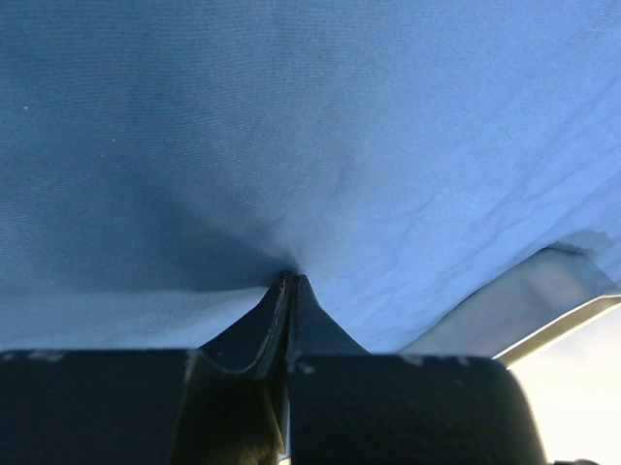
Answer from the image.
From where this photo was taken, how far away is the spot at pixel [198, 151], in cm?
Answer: 8.4 cm
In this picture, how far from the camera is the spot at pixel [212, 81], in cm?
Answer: 7.3 cm
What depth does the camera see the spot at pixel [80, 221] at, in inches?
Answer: 3.4 in
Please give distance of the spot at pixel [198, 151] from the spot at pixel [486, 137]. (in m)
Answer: 0.092 m
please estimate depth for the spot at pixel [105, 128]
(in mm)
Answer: 72 mm
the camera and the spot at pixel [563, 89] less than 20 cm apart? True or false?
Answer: true
